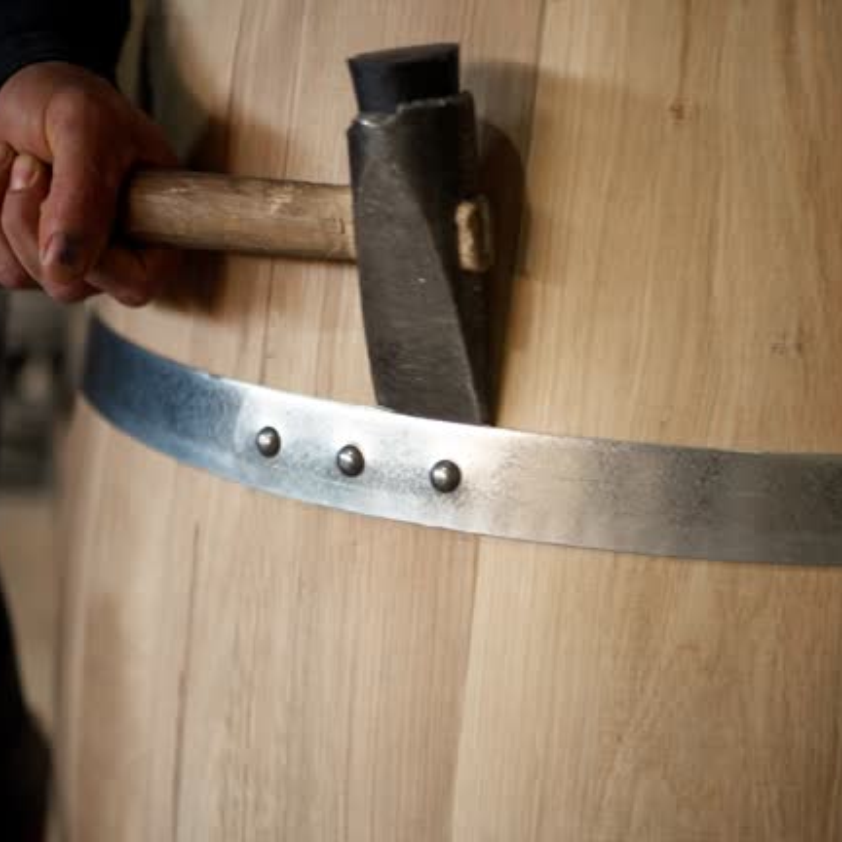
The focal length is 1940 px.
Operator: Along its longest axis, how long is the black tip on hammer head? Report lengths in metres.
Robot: 0.044 m end to end.
